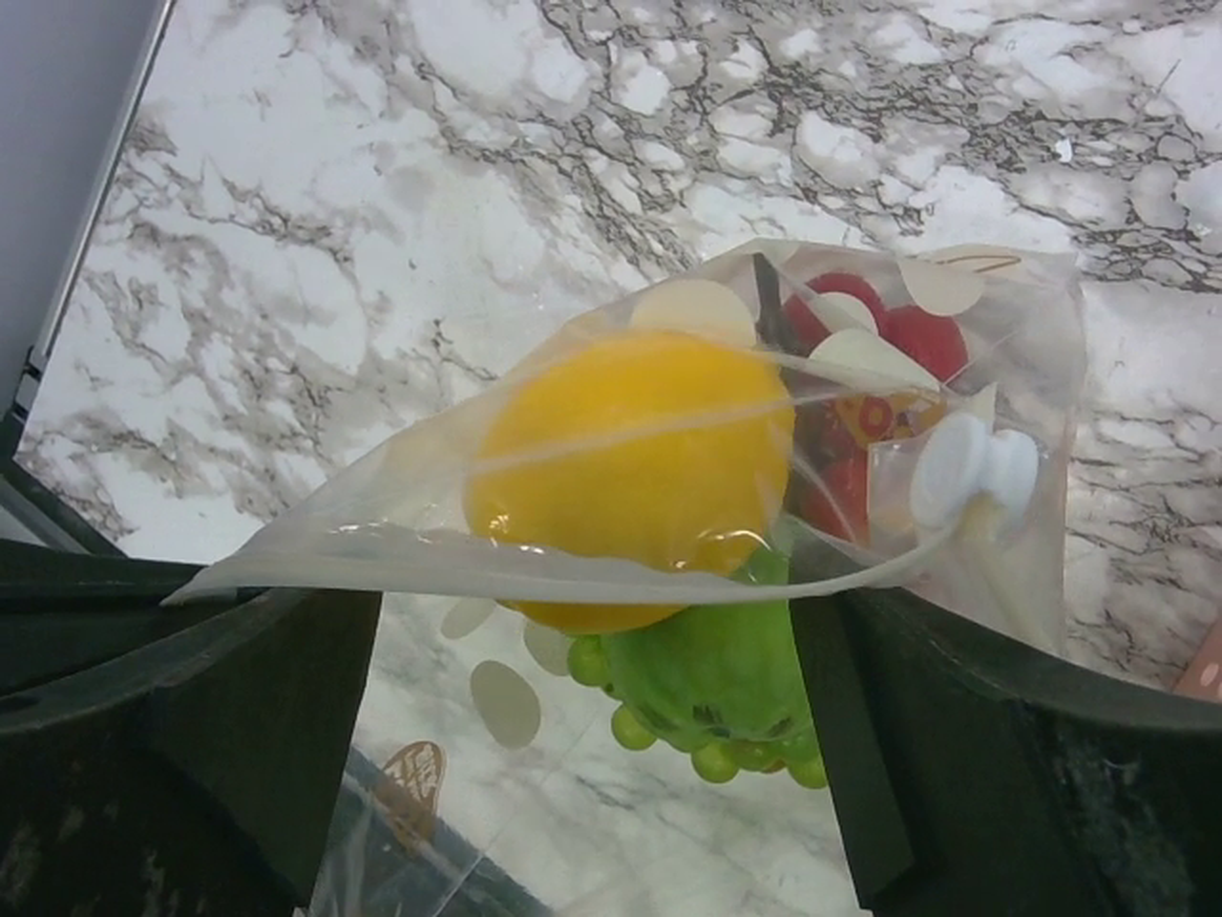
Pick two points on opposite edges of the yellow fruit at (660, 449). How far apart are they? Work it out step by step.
Real span ≈ 5.8 cm
Endpoints: (495, 420), (786, 472)
Apparent span = sqrt((786 - 495)^2 + (472 - 420)^2) = 296 px
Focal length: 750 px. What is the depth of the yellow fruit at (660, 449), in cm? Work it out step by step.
Distance from the camera = focal length * real span / apparent span = 750 * 5.8 / 296 = 14.7 cm
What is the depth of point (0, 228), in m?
0.46
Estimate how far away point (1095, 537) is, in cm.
27.9
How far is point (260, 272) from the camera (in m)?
0.41
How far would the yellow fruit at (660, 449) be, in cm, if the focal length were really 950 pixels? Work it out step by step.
Distance from the camera = focal length * real span / apparent span = 950 * 5.8 / 296 = 18.6 cm
